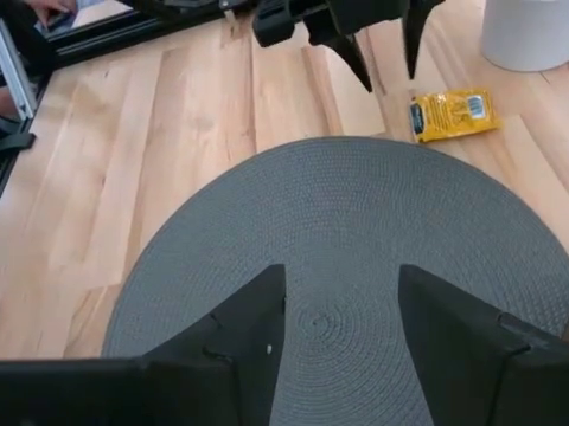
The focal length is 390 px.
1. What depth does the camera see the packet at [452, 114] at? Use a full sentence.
The packet at [452, 114] has a depth from the camera of 35.7 cm.
